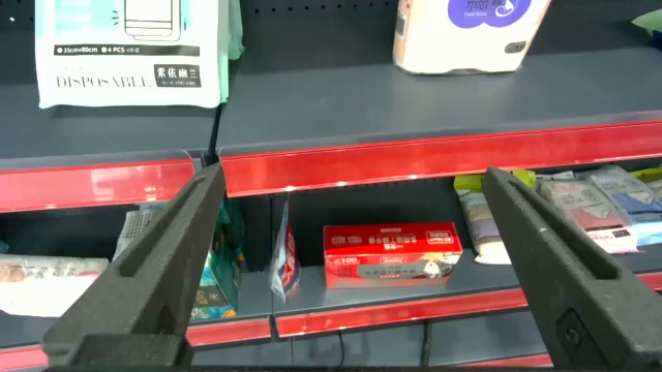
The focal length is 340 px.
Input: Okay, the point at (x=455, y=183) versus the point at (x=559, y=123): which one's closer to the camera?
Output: The point at (x=559, y=123) is the nearer one.
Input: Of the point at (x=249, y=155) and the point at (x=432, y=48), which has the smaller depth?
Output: Looks like the point at (x=249, y=155).
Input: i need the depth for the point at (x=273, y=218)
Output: 771 mm.
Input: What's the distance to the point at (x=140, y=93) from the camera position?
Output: Somewhere near 340 mm.
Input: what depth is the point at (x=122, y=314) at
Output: It's roughly 68 mm from the lens.
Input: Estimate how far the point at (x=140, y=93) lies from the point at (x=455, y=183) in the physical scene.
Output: About 686 mm.
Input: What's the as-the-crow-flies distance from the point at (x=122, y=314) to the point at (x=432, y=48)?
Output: 393 mm
